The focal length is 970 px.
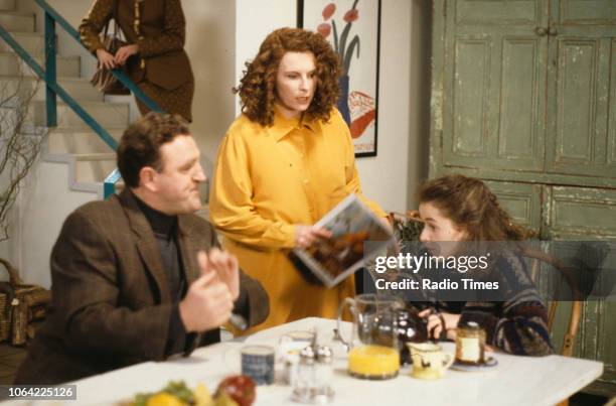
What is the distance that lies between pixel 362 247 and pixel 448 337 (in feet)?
1.23

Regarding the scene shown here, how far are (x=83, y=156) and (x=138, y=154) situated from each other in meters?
3.29

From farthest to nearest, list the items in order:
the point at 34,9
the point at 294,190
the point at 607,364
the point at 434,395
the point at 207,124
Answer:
the point at 34,9 > the point at 207,124 > the point at 607,364 > the point at 294,190 > the point at 434,395

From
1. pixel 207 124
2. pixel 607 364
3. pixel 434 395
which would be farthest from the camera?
pixel 207 124

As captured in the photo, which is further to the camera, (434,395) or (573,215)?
(573,215)

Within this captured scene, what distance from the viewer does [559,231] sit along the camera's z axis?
15.5 feet

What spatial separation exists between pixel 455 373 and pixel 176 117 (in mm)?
956

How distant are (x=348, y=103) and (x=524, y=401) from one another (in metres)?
3.20

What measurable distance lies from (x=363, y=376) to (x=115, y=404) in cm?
57

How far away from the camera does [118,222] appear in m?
2.43

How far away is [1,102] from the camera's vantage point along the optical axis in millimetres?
5902

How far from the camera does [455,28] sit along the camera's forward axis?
5.00m

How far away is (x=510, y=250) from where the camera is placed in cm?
269

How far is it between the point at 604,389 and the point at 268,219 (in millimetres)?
2273

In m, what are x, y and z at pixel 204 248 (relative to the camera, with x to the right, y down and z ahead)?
(-0.28, 0.12, 2.64)

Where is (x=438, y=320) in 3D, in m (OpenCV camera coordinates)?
(0.34, 0.31, 2.53)

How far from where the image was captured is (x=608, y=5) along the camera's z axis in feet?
14.9

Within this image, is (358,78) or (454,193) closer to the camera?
(454,193)

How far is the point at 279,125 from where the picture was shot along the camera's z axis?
129 inches

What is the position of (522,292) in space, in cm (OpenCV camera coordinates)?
(57, 24, 256)

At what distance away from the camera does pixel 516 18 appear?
482 centimetres

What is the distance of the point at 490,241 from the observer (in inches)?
107

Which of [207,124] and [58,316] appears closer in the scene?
[58,316]
